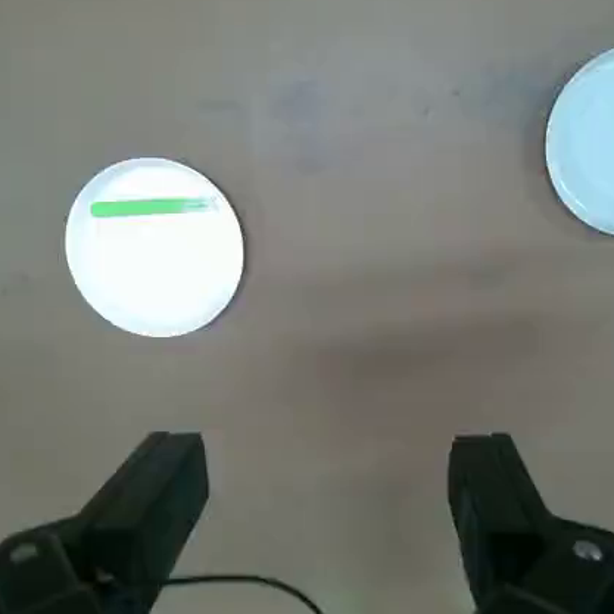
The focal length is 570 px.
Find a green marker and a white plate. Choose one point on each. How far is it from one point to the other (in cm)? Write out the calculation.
Green marker: at (150, 208), depth ≈ 58.3 cm
White plate: at (153, 274), depth ≈ 59.4 cm
Gap in the image plane ≈ 6.8 cm
Depth gap = 59.4 - 58.3 = 1.1 cm
Total distance = √(gap in the image plane² + depth gap²) = √(6.8² + 1.1²) = 6.9 cm
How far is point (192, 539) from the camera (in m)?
0.645
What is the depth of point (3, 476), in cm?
64.1
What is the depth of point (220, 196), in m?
0.572
